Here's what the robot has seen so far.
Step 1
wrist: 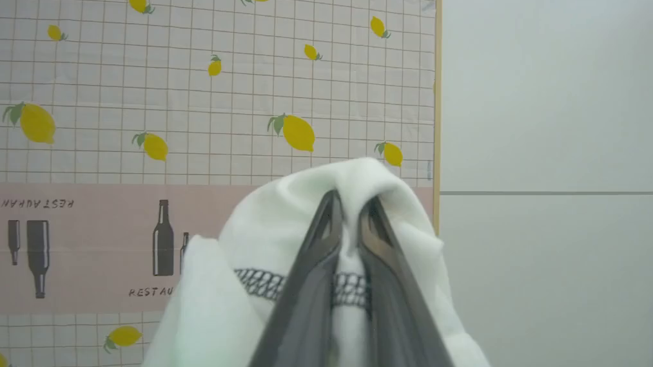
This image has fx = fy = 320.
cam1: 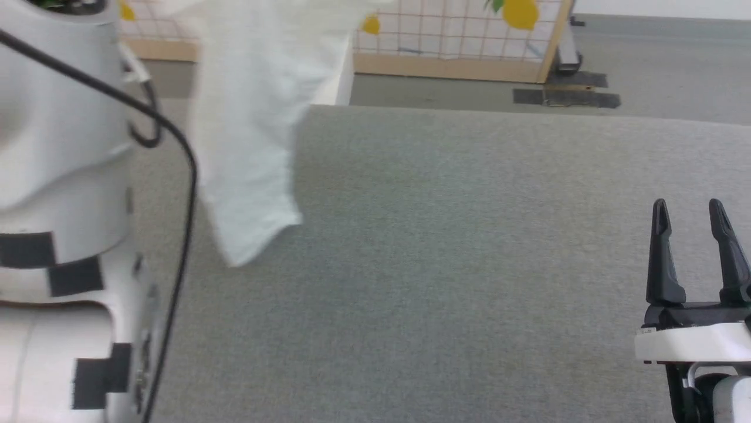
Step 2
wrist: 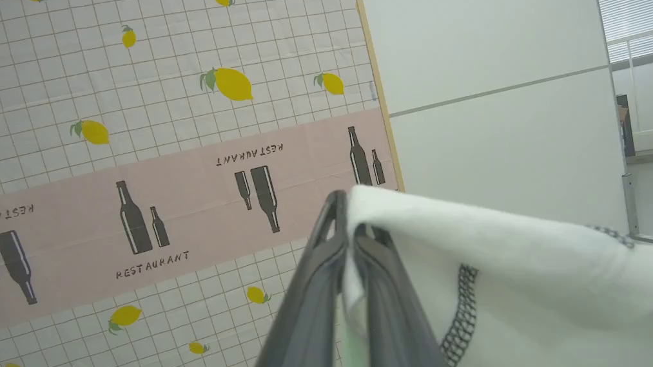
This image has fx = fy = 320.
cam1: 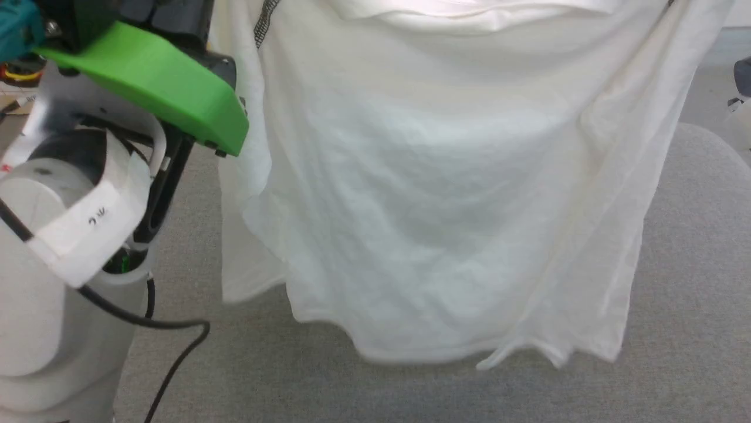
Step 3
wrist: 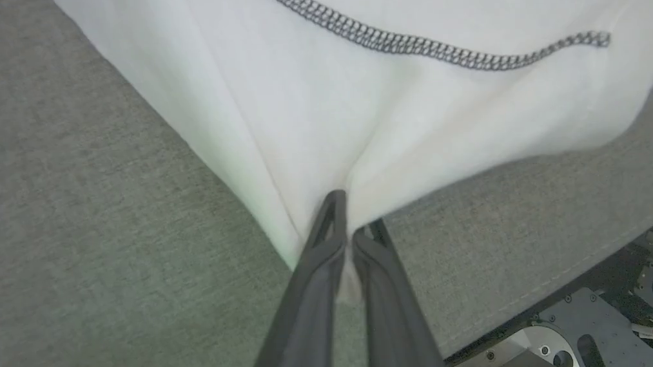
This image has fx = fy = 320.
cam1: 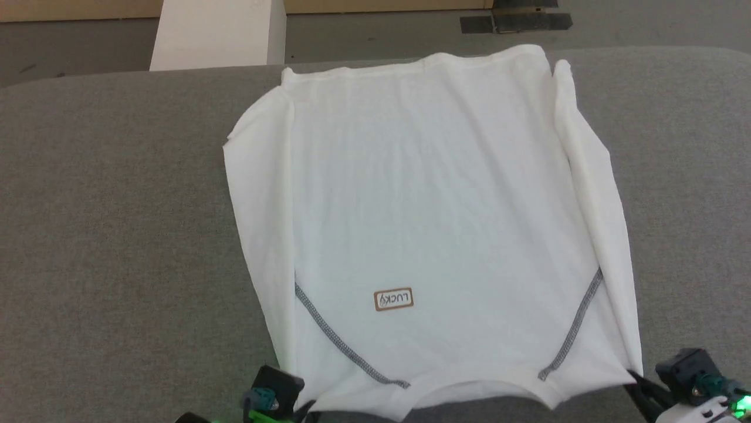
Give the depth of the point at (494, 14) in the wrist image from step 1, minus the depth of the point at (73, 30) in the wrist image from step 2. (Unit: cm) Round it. 37 centimeters
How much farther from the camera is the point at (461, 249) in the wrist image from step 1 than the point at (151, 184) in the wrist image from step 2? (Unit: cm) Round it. 32 centimeters
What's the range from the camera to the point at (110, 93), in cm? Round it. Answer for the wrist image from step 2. roughly 74 centimeters
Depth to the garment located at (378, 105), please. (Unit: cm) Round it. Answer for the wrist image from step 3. roughly 12 centimeters
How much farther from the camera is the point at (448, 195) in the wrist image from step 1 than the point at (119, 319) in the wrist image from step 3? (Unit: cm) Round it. 97 centimeters
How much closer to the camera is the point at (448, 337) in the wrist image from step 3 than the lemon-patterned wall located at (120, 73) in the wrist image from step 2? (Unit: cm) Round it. 61 centimeters
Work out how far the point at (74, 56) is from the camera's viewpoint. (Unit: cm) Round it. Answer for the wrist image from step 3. roughly 11 centimeters
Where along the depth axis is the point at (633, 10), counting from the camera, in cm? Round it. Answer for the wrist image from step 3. roughly 12 centimeters
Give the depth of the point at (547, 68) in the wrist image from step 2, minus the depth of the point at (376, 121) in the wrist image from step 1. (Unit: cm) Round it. 40 centimeters
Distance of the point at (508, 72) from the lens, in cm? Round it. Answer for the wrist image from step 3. roughly 12 centimeters
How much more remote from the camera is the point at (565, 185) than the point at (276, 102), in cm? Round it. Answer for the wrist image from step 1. roughly 38 centimeters
